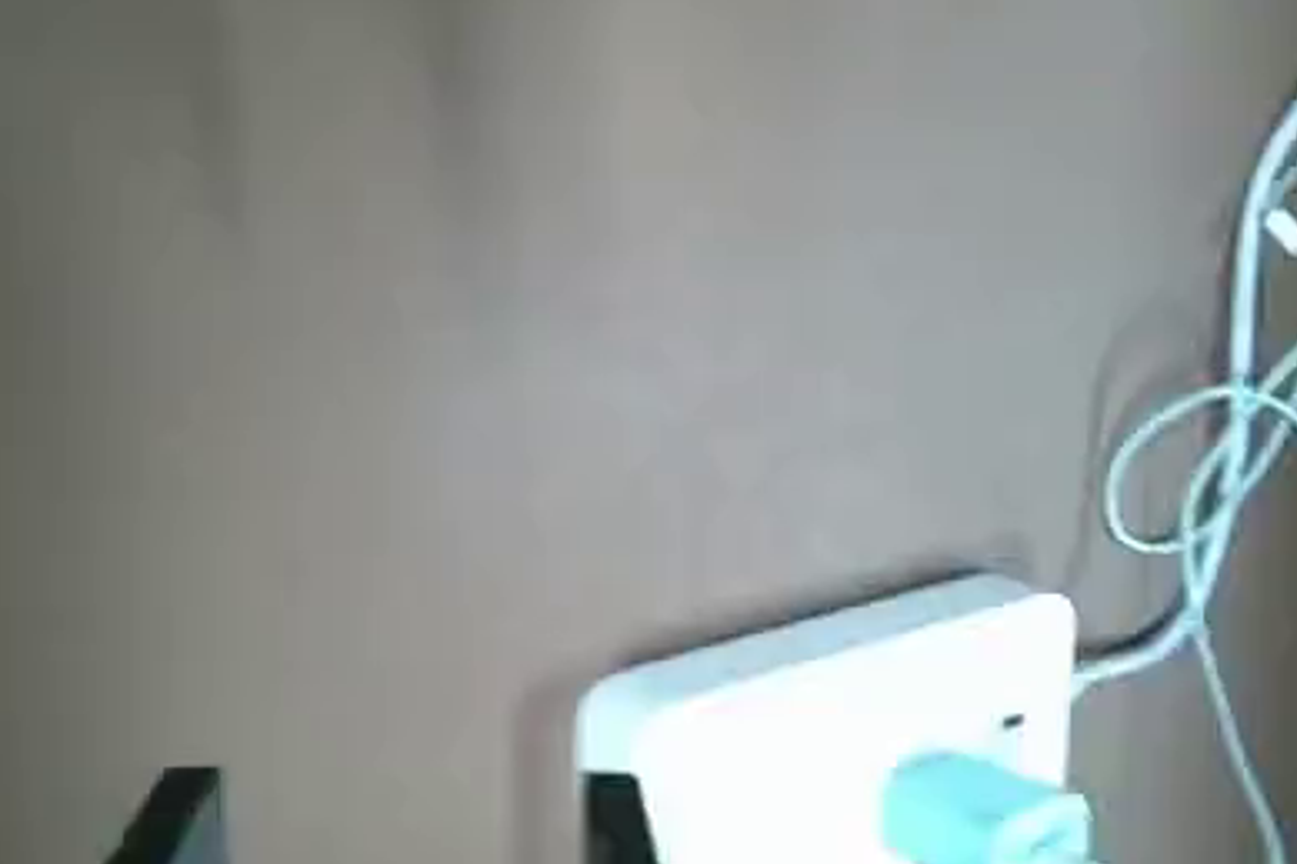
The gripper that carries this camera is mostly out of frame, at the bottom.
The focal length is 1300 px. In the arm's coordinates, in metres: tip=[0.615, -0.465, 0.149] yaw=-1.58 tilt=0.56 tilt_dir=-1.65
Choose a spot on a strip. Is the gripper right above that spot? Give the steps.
Strip: at (825, 722)
Going straight down, the gripper lands at: (76, 545)
Offset right in the picture ≈ 0.203 m
Offset up in the picture ≈ -0.076 m
Picture right, in the arm's axes = (cos(yaw), sin(yaw)) = (cos(-1.58), sin(-1.58)) = (-0.009, -1.000)
Picture up, in the arm's axes = (-sin(yaw), cos(yaw)) = (1.000, -0.009)
Move = offset right × picture right + offset up × picture up = 0.203 × (-0.009, -1.000) + (-0.076) × (1.000, -0.009) = (-0.078, -0.202) m
Goal = tip + move = (0.615, -0.465) + (-0.078, -0.202) = (0.537, -0.667) m
Distance to move = √((-0.078)² + (-0.202)²) = 0.217 m
Lined up (within 0.02 m)? 0.217 ≥ 0.02, so no
